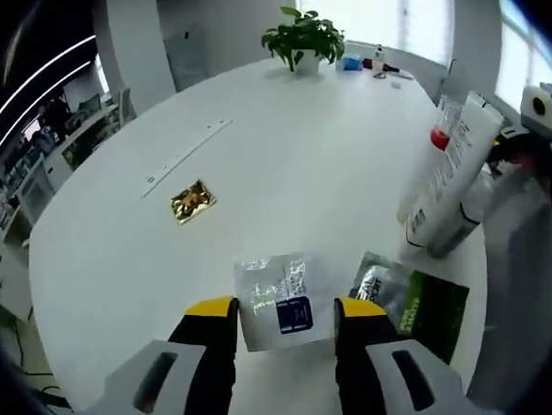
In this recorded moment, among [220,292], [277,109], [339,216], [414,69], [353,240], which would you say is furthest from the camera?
[414,69]

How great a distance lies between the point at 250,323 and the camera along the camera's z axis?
114 millimetres

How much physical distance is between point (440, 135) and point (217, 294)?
28.3 cm

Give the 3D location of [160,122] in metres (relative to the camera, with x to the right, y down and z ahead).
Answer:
(-0.396, -0.292, 0.557)

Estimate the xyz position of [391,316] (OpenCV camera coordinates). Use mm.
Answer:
(114, 108, 152)

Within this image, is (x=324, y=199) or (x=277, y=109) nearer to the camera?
(x=324, y=199)

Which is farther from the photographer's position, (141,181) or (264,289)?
(141,181)

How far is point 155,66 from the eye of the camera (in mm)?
1824

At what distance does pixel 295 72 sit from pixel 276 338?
99.7cm

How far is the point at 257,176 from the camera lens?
0.307 meters

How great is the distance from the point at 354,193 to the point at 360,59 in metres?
1.102

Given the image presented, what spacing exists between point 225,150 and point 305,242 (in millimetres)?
246

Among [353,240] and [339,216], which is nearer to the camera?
[353,240]

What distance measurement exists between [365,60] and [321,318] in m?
1.422

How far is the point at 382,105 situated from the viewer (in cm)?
49.5

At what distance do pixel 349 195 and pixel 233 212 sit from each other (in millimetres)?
161

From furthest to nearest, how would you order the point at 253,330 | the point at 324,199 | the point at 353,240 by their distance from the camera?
the point at 324,199, the point at 353,240, the point at 253,330

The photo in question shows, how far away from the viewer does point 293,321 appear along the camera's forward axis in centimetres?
11.1

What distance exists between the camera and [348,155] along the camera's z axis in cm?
32.7

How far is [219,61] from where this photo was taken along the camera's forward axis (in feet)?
7.330

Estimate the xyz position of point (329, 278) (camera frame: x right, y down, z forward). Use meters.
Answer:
(0.056, 0.074, 0.195)

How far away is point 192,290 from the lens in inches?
7.75

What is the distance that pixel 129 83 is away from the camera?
163.5 cm
